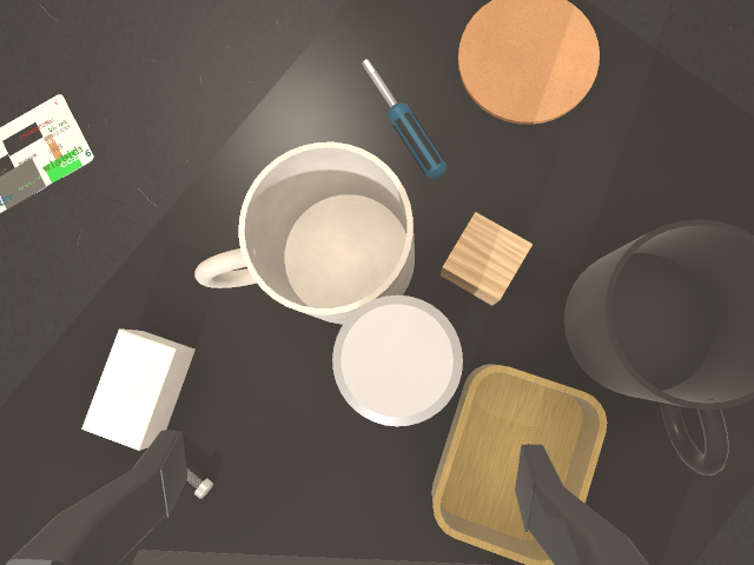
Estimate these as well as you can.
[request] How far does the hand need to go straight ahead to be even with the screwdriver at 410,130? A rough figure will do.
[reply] 9 in
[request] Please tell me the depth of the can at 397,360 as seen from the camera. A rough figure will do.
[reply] 10 in
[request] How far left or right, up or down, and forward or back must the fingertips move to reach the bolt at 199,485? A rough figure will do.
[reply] 4 in left, 5 in down, 5 in forward
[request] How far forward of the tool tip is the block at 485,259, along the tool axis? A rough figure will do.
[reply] 7 in
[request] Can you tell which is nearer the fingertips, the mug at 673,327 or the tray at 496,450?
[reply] the tray
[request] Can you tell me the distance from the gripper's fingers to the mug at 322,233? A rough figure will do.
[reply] 9 in
